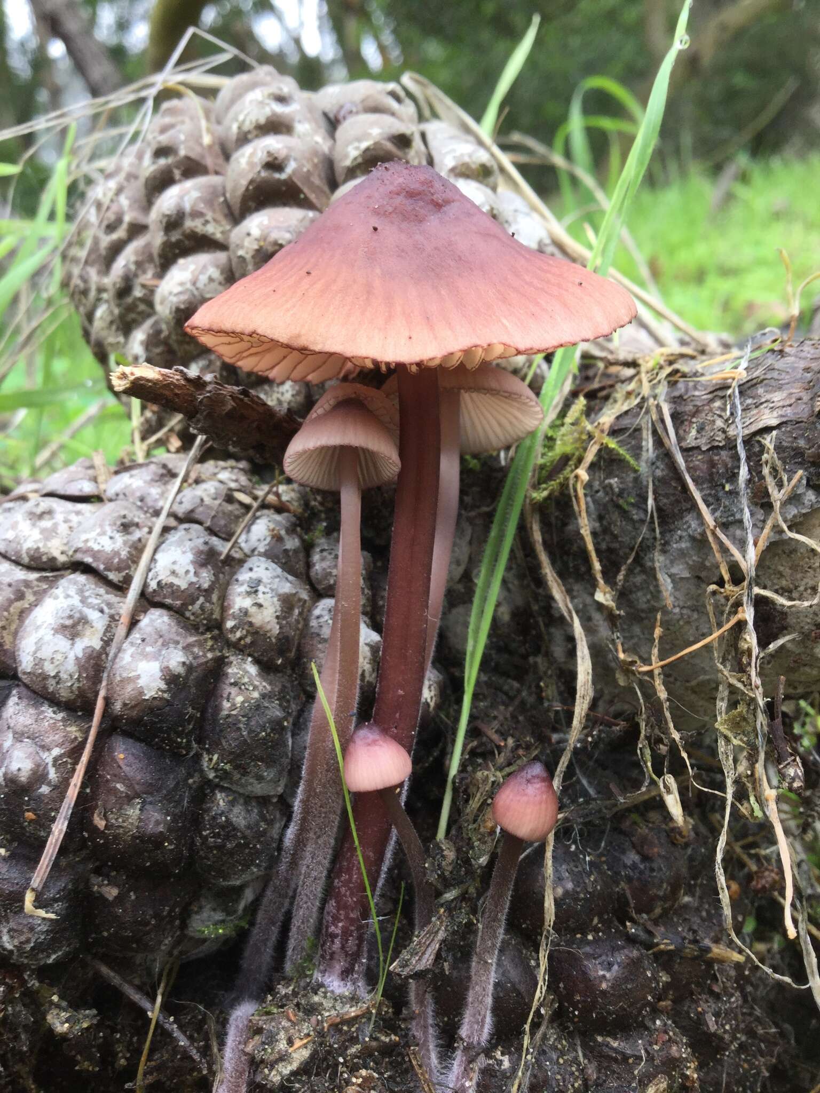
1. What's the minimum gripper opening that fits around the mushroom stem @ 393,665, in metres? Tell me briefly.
Somewhere near 0.005 m.
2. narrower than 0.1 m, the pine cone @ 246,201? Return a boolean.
True
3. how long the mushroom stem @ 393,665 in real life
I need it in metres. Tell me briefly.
0.077 m.
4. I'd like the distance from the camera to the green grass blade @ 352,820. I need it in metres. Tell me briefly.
Roughly 0.099 m from the viewpoint.
